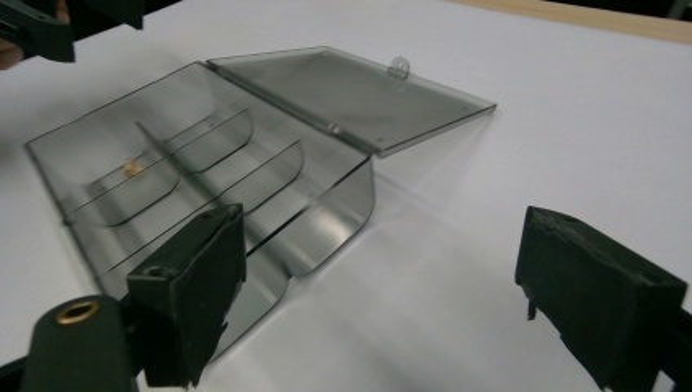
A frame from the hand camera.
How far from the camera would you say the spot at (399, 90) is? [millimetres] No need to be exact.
roughly 284 millimetres
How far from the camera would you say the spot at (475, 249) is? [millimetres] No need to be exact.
roughly 179 millimetres
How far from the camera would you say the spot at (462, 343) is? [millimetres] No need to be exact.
roughly 149 millimetres
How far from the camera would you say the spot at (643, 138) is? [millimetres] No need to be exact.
roughly 214 millimetres
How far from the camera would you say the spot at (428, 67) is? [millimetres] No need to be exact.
roughly 304 millimetres
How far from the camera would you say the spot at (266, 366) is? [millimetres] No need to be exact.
roughly 153 millimetres
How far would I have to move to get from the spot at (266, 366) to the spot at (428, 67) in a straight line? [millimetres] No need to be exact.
roughly 260 millimetres
